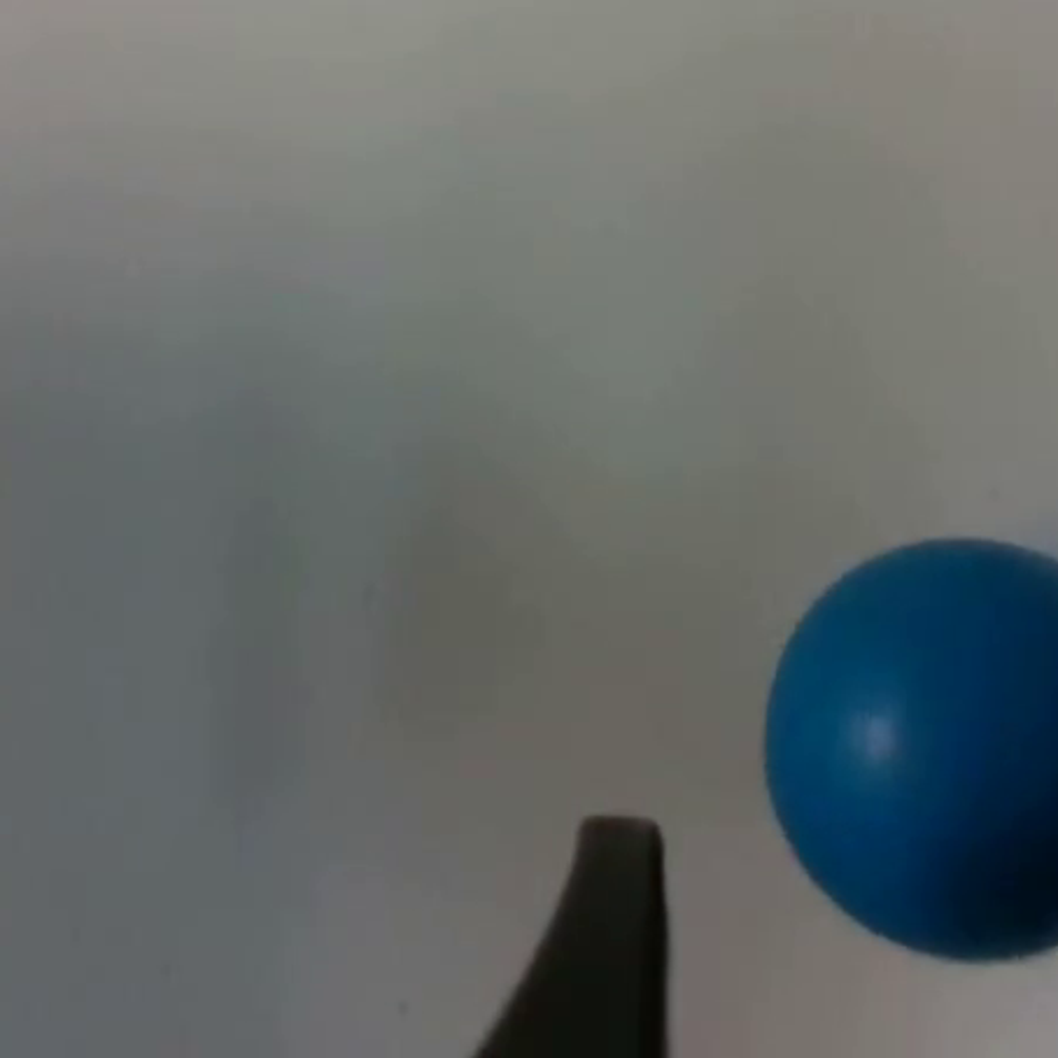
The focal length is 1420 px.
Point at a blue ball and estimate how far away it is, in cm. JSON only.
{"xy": [972, 744], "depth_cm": 14.6}
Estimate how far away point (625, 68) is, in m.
0.187
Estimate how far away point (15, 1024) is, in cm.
20.6
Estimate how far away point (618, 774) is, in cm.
19.2
